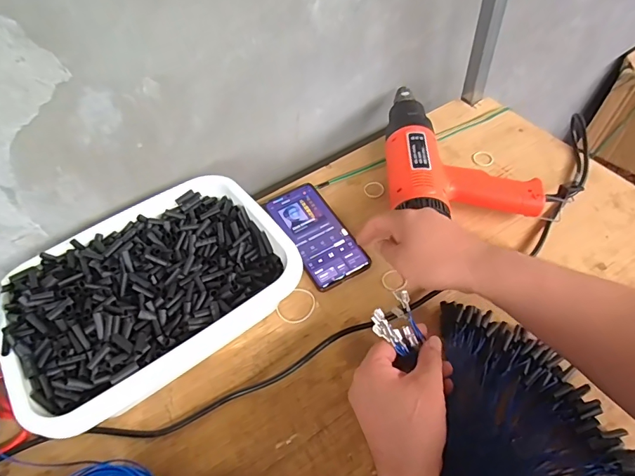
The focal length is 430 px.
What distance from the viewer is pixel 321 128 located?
27.22 inches

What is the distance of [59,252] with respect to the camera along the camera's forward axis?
0.476m

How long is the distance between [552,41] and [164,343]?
0.988 m

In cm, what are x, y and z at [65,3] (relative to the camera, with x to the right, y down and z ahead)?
(-24.2, -22.6, 40.8)

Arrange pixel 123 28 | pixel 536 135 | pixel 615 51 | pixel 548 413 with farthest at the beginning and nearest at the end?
pixel 615 51, pixel 536 135, pixel 123 28, pixel 548 413

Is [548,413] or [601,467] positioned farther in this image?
[548,413]

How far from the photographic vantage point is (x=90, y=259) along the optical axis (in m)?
0.465

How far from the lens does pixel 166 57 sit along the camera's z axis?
491 mm

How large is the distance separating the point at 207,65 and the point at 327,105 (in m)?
0.211

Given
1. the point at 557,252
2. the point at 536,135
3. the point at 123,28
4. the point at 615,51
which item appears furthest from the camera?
the point at 615,51

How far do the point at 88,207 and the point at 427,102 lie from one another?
23.76 inches

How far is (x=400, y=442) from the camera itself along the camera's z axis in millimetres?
330

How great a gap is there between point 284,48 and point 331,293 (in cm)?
32.9

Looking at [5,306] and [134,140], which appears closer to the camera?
[5,306]

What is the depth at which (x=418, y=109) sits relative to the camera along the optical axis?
2.011 ft

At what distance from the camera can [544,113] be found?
1.036 metres

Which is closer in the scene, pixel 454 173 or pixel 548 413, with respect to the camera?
pixel 548 413

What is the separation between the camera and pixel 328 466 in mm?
400

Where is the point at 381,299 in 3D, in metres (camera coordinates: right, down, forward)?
(0.076, 0.073, 0.506)

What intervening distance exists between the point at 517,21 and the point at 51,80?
817 millimetres

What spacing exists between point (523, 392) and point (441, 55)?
1.899ft

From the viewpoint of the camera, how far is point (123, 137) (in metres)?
0.520

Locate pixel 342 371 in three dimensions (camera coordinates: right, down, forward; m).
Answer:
(0.027, 0.143, 0.456)
